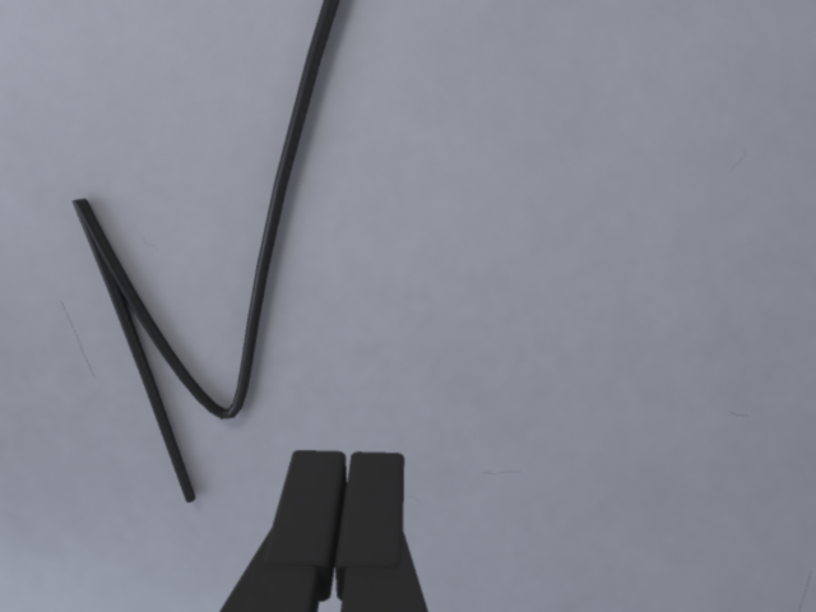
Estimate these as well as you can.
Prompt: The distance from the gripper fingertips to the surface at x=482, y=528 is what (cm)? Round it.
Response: roughly 18 cm

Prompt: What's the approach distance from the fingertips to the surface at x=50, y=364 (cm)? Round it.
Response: roughly 11 cm

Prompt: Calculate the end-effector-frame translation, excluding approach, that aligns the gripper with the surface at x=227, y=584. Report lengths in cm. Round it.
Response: 9 cm left, 19 cm down

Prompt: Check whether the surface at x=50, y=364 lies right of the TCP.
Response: no

